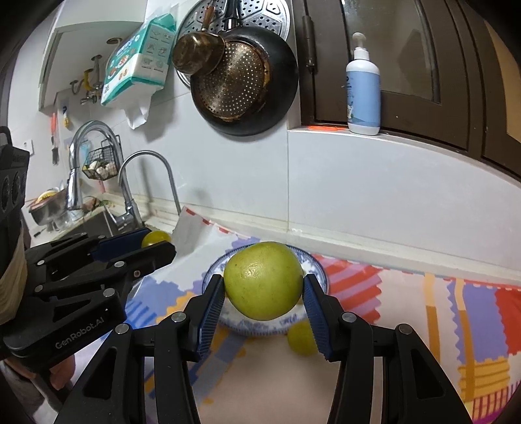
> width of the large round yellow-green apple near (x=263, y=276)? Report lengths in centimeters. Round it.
4 centimeters.
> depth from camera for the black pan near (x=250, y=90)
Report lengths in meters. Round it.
0.27 meters.
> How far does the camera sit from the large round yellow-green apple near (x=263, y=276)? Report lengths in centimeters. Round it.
10 centimeters.
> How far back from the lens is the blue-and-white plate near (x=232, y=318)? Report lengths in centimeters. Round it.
27 centimeters.
